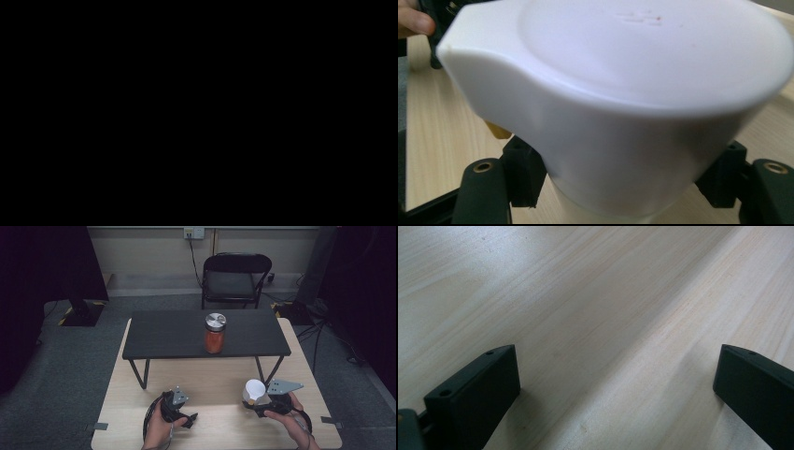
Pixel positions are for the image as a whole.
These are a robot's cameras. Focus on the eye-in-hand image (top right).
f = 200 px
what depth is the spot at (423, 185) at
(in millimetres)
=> Approx. 168 mm
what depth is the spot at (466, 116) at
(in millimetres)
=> Approx. 218 mm
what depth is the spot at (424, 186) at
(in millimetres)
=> Approx. 167 mm
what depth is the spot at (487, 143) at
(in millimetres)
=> Approx. 199 mm
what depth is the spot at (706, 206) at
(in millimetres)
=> Approx. 159 mm
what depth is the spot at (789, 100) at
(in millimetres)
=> Approx. 228 mm
